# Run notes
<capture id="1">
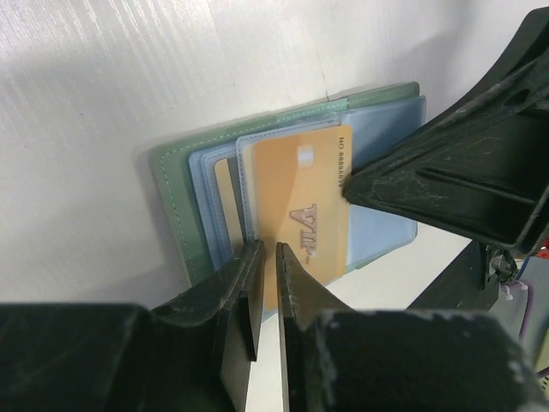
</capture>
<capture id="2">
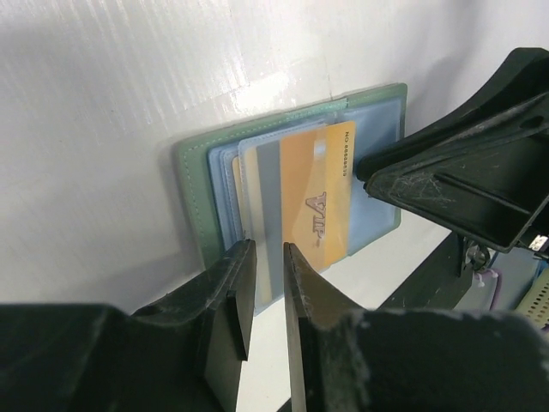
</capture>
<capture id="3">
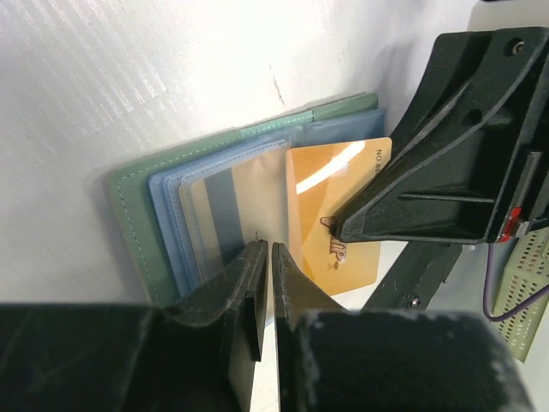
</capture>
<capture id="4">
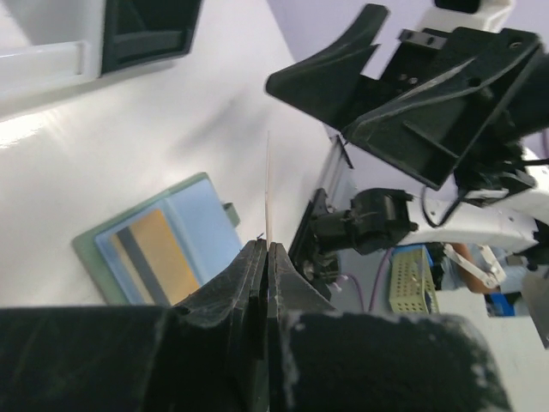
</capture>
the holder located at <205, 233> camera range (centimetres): 33
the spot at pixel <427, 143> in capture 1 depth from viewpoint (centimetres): 15
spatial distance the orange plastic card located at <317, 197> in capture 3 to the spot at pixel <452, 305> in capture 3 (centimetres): 41
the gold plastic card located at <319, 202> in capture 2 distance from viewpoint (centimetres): 18
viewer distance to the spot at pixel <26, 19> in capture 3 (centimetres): 9
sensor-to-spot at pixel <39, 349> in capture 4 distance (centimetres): 3
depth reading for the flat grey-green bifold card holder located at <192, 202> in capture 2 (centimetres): 14
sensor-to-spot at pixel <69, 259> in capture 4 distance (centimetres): 22
